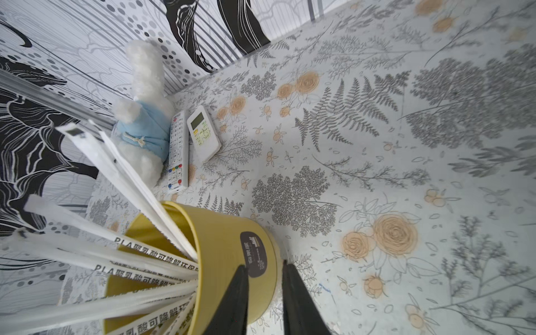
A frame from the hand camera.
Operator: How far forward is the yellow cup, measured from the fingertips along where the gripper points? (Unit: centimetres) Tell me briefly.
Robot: It's 4.9 cm.
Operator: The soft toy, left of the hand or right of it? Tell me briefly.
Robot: Left, as far as I can tell.
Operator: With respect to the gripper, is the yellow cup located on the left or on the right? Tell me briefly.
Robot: Going by the photo, left.
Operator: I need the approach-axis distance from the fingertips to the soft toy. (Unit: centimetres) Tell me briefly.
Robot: Roughly 30.7 cm.
